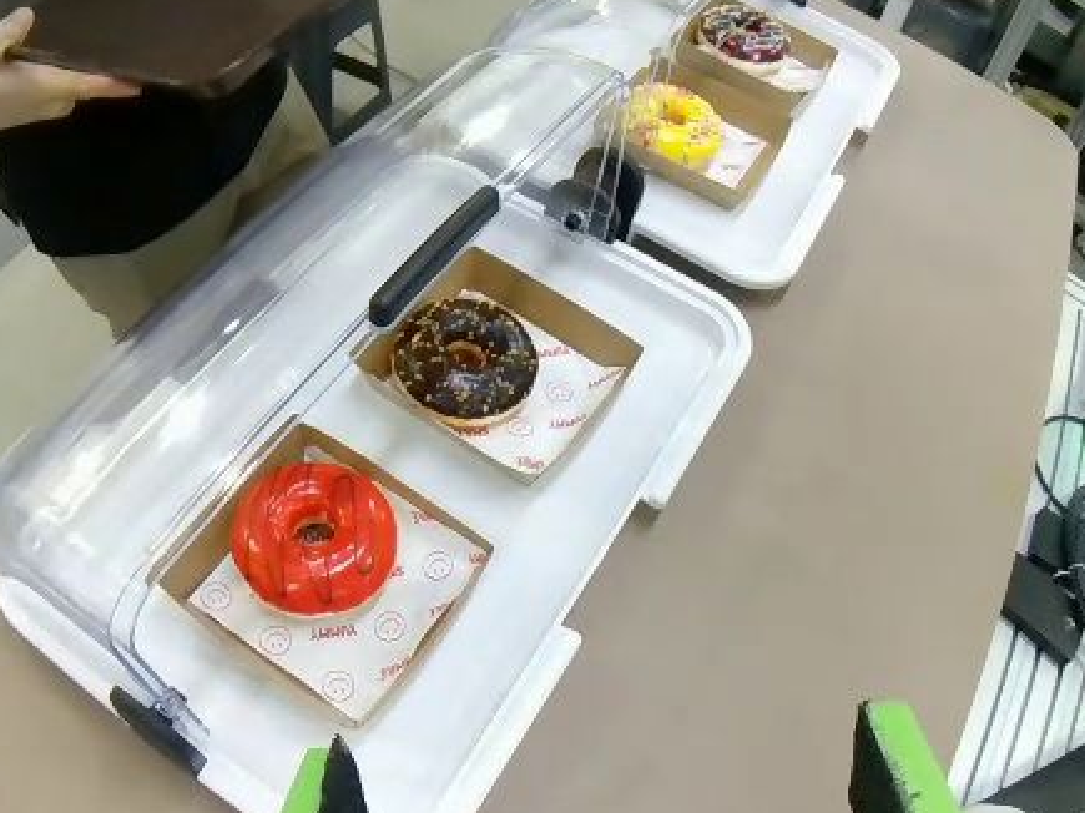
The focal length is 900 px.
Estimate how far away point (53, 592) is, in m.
0.33
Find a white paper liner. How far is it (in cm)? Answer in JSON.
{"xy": [574, 385], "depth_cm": 59.3}
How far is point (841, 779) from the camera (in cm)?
49.6
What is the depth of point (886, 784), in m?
0.12
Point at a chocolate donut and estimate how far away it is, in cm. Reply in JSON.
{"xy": [465, 360], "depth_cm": 56.8}
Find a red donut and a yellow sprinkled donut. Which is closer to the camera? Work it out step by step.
Red donut: at (315, 527), depth ≈ 50.2 cm
Yellow sprinkled donut: at (674, 123), depth ≈ 72.3 cm
Depths: 50.2 < 72.3
Closer to the camera: red donut
